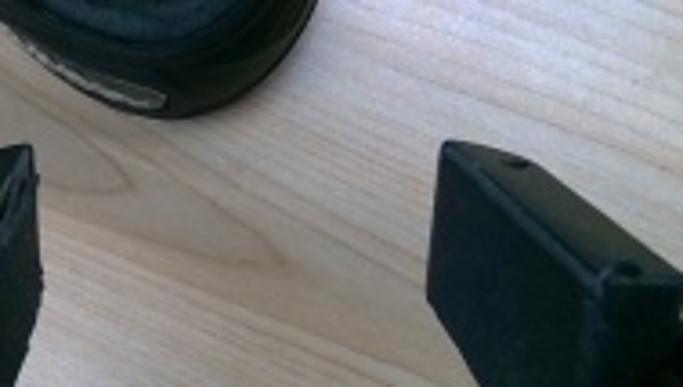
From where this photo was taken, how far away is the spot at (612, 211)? about 19.5 cm
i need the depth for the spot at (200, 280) about 18.0 cm
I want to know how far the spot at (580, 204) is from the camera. about 9.2 cm
